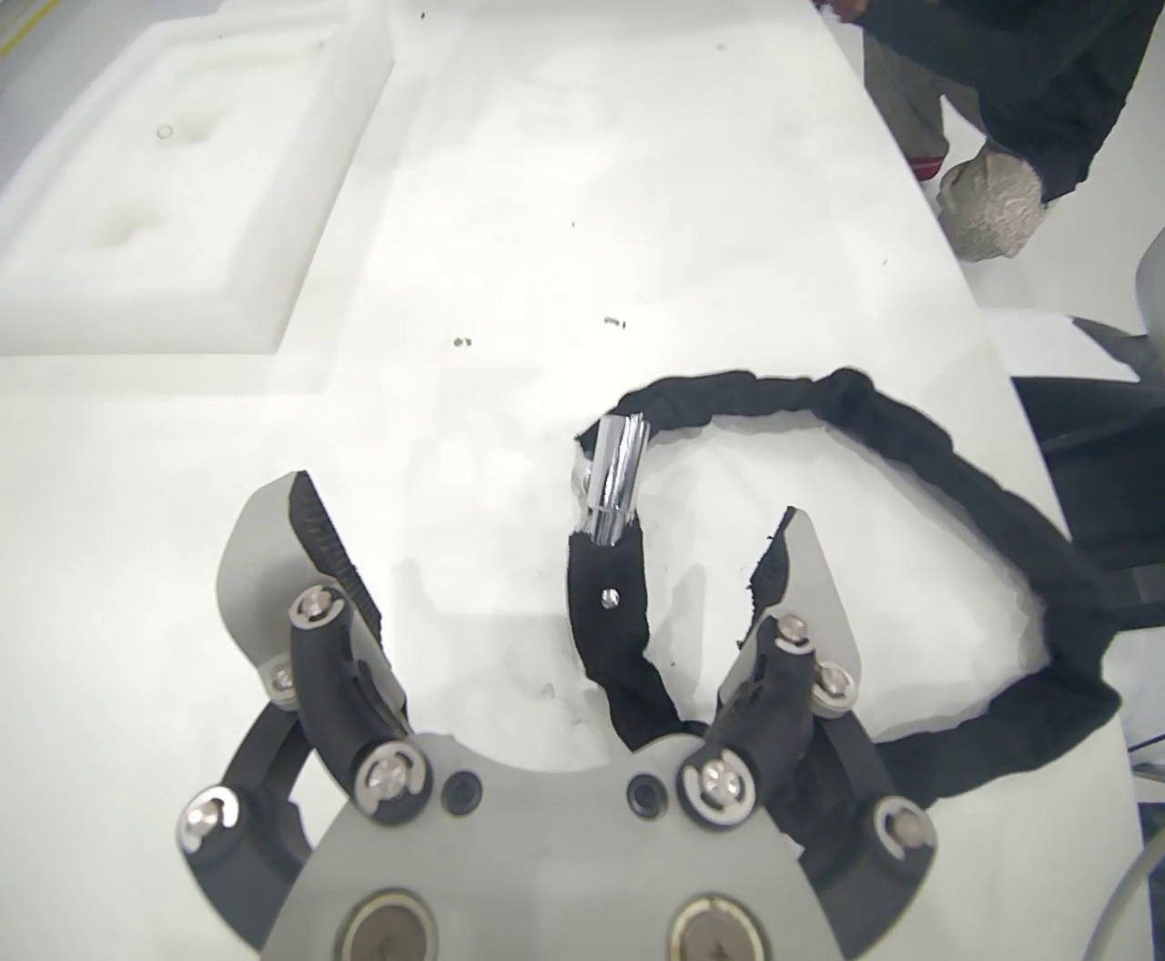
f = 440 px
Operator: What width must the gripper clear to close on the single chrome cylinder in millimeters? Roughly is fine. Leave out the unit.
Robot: 17
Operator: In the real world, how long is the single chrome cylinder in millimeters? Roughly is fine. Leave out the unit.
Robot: 46
